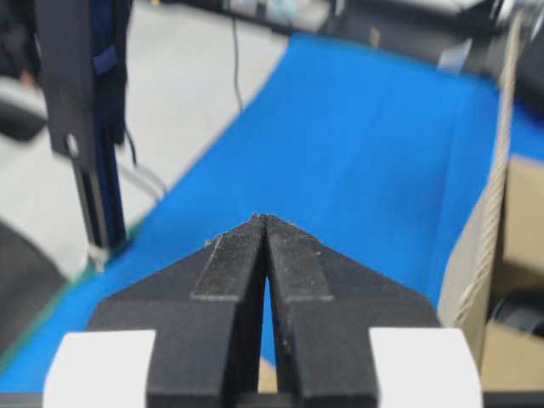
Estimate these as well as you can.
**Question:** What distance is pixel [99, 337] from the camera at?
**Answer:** Roughly 3.3 inches from the viewpoint.

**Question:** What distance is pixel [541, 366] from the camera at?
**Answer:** Roughly 10.8 inches from the viewpoint.

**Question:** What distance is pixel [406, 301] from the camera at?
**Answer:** Roughly 3.7 inches from the viewpoint.

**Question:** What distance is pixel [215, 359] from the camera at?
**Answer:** Roughly 3.1 inches from the viewpoint.

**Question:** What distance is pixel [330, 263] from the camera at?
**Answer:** Roughly 4.6 inches from the viewpoint.

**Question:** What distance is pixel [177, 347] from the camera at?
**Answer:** Roughly 3.2 inches from the viewpoint.

